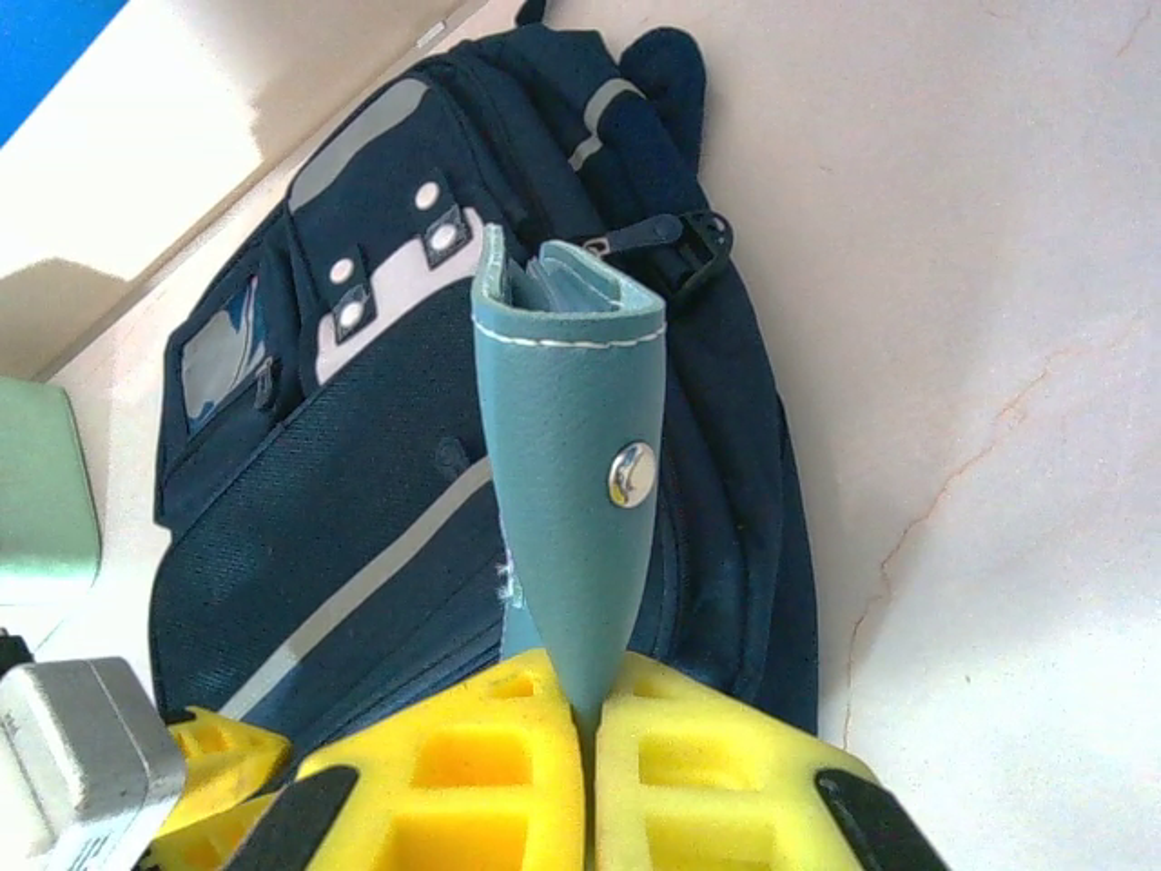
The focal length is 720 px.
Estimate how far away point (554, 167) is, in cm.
31.5
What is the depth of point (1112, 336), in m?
0.260
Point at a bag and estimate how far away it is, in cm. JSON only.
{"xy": [325, 525], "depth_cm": 28.5}
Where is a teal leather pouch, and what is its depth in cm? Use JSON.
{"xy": [572, 452], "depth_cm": 6.5}
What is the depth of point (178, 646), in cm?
32.0
